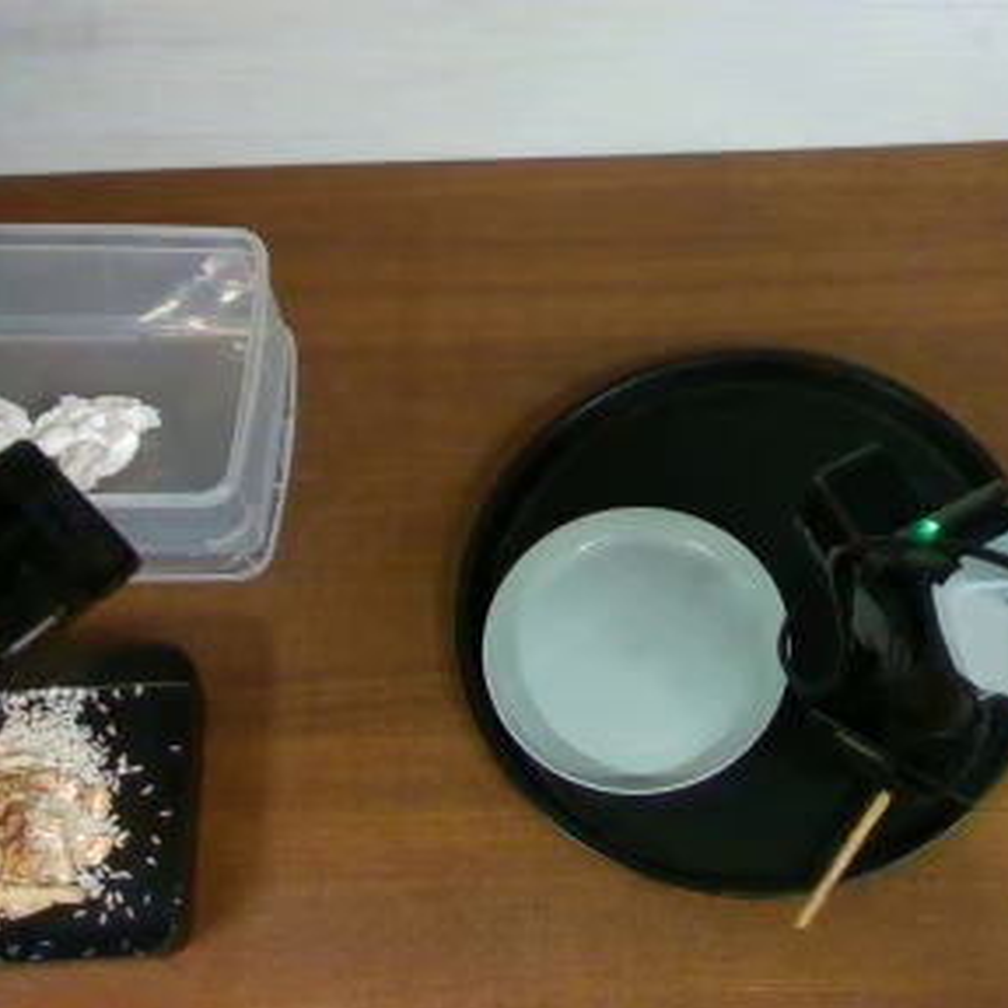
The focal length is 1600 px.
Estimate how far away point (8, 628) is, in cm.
56.6
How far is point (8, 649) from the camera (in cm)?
56.5
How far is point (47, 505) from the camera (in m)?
0.596
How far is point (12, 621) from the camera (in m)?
0.567
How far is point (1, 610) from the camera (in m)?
0.567
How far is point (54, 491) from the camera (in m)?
0.598
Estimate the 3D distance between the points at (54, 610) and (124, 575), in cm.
3.4
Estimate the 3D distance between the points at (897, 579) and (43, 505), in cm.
34.3
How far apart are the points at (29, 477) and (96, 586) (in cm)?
5.0
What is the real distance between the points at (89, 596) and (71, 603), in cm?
0.7
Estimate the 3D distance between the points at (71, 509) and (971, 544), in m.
0.353
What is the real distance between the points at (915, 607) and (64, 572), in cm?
33.8
